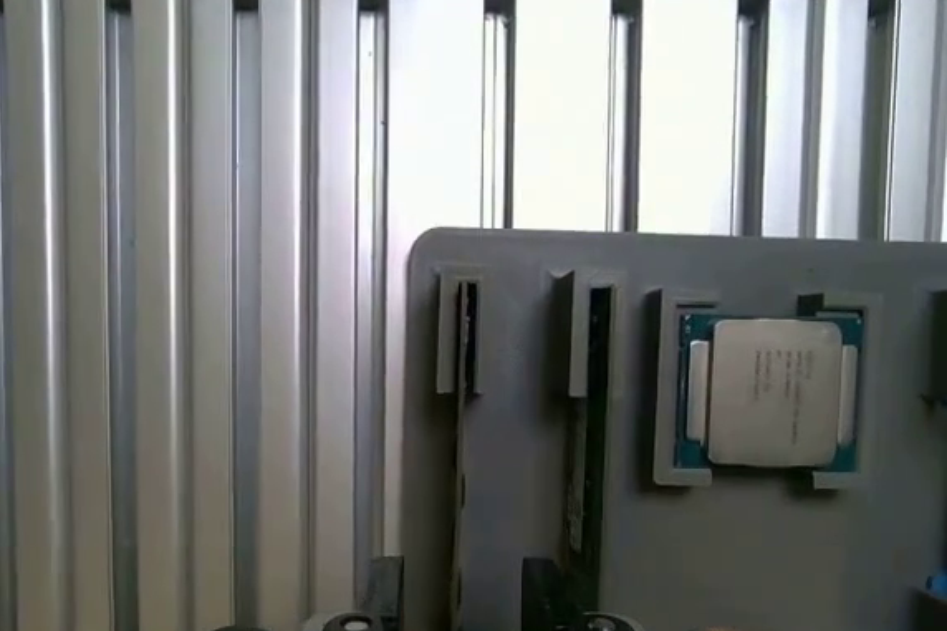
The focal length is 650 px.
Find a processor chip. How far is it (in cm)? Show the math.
Pixel: (775, 366)
Edge pixels: (772, 466), (776, 319)
Size in the image = sqrt((776 - 772)^2 + (466 - 319)^2) = 147 px
Real size: about 4.3 cm
Depth = focal length * real size / size in the image = 650 * 4.3 / 147 = 19.0 cm
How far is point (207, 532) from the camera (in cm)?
21.2
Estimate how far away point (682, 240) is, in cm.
20.0
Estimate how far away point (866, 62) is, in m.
0.21
